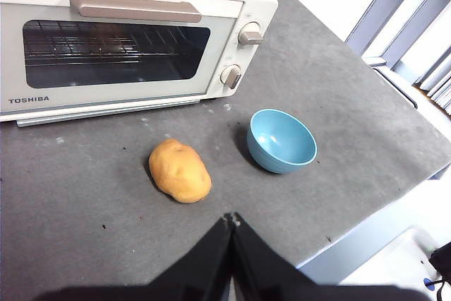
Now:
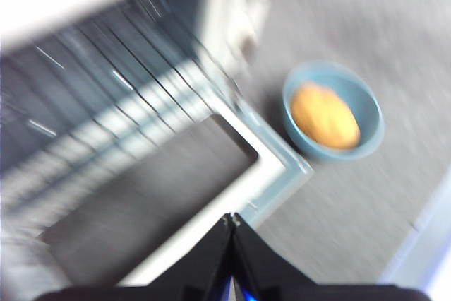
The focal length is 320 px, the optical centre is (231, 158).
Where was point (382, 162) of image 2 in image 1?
[313, 191]
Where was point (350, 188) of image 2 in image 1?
[285, 198]
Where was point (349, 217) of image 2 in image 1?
[279, 215]
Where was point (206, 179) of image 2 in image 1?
hidden
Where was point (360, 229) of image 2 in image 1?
[286, 226]
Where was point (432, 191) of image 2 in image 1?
[348, 221]
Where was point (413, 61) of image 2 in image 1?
[350, 140]
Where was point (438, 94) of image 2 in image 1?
[365, 165]
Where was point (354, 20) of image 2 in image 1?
[312, 103]
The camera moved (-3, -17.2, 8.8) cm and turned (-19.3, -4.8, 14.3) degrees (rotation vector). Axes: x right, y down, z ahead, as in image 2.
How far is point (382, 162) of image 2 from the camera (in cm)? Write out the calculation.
Same point in image 1: (313, 191)
Lens distortion: small
Corrected for the turn = (313, 191) rotated by (19.3, 4.8, -14.3) degrees = (338, 56)
Disparity in y = 56 - 162 = -106 px
Pixels from centre = 56 - 158 = -102 px
Depth = (focal length * move down - pixels from centre * move ahead) / disparity = (320 * (-17.2) - (-102) * 8.8) / (-106) = (-5504 - (-897.6)) / (-106) = -4606.4 / (-106) = 43.5 cm
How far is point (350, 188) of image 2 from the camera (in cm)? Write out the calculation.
Same point in image 1: (285, 198)
Lens distortion: small
Corrected for the turn = (285, 198) rotated by (19.3, 4.8, -14.3) degrees = (309, 71)
Disparity in y = 71 - 188 = -117 px
Pixels from centre = 71 - 158 = -87 px
Depth = (focal length * move down - pixels from centre * move ahead) / disparity = (320 * (-17.2) - (-87) * 8.8) / (-117) = (-5504 - (-765.6)) / (-117) = -4738.4 / (-117) = 40.5 cm
